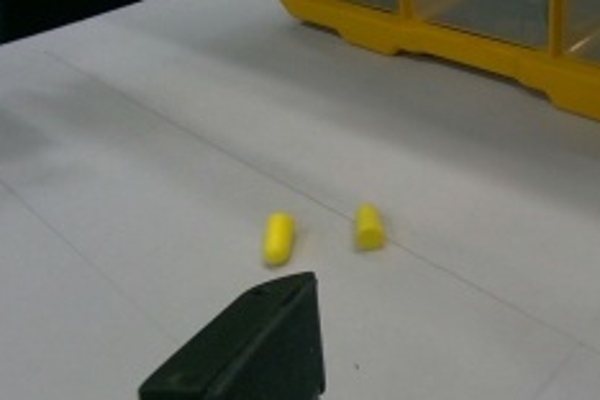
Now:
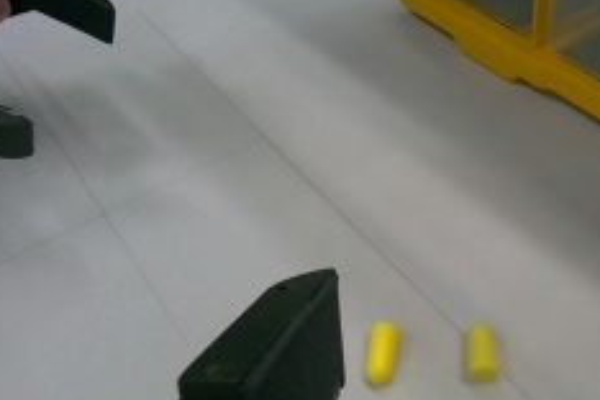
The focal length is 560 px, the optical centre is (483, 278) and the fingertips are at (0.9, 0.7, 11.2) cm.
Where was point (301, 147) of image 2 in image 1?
[201, 122]
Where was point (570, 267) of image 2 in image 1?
[449, 166]
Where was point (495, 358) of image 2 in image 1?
[380, 225]
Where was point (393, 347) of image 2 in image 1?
[289, 234]
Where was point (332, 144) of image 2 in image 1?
[230, 116]
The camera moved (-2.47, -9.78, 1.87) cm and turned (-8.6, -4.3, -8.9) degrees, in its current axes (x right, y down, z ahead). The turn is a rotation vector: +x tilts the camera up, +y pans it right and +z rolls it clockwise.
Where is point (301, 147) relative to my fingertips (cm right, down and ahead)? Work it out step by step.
Match in image 1: (201, 122)
Lens distortion: small
With the camera's turn undone = (201, 122) rotated by (8.6, 4.3, 8.9) degrees = (271, -7)
Shift in y = -7 − 147 = -154 px
Pixels from centre = -7 − 278 = -285 px
Depth = (focal length × move down − pixels from centre × move ahead) ÷ shift = (560 × (-9.78) − (-285) × 1.87) ÷ (-154) = (-5476.8 − (-532.95)) ÷ (-154) = -4943.85 ÷ (-154) = 32.1 cm
Right of the camera = (x − centre x) × depth ÷ focal length = (301 − 483) × 32.1 ÷ 560 = -10.4 cm
Down from the camera = (y − centre y) × depth ÷ focal length = (147 − 278) × 32.1 ÷ 560 = -7.5 cm
From the fingertips = (right, down, depth) − fingertips = (-10.4, -7.5, 32.1) − (0.9, 0.7, 11.2) = (-11.3, -8.2, 20.9) cm
Between the fingers? no
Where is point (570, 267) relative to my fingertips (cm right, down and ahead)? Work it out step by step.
Match in image 1: (449, 166)
Lens distortion: small
With the camera's turn undone = (449, 166) rotated by (8.6, 4.3, 8.9) degrees = (516, 75)
Shift in y = 75 − 267 = -192 px
Pixels from centre = 75 − 278 = -203 px
Depth = (focal length × move down − pixels from centre × move ahead) ÷ shift = (560 × (-9.78) − (-203) × 1.87) ÷ (-192) = (-5476.8 − (-379.61)) ÷ (-192) = -5097.19 ÷ (-192) = 26.5 cm
Right of the camera = (x − centre x) × depth ÷ focal length = (570 − 483) × 26.5 ÷ 560 = 4.1 cm
Down from the camera = (y − centre y) × depth ÷ focal length = (267 − 278) × 26.5 ÷ 560 = -0.5 cm
From the fingertips = (right, down, depth) − fingertips = (4.1, -0.5, 26.5) − (0.9, 0.7, 11.2) = (3.2, -1.2, 15.3) cm
Between the fingers? no
